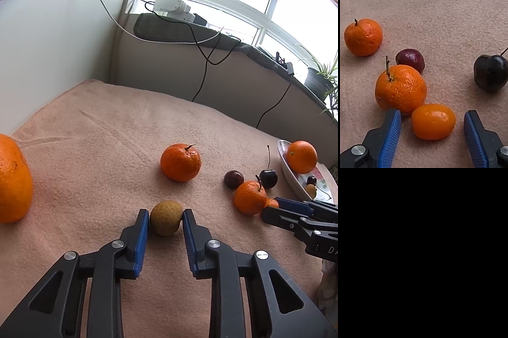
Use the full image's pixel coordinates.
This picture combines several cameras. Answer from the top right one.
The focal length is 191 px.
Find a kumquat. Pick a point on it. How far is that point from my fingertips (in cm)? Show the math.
Where the fingertips would meet: pixel (431, 119), depth ≈ 12.9 cm
Kumquat: pixel (433, 121), depth ≈ 11.3 cm
Forward = object depth - fingertip depth = 11.3 - 12.9 = -1.6 cm
Right of the fingertips ≈ 0.1 cm
Down from the fingertips ≈ -0.3 cm
Straight-line distance = √(forward² + right² + down²) = √((-1.6)² + 0.1² + (-0.3)²) = 1.6 cm
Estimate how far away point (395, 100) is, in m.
0.12
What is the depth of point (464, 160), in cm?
10.8
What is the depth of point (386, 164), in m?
0.08
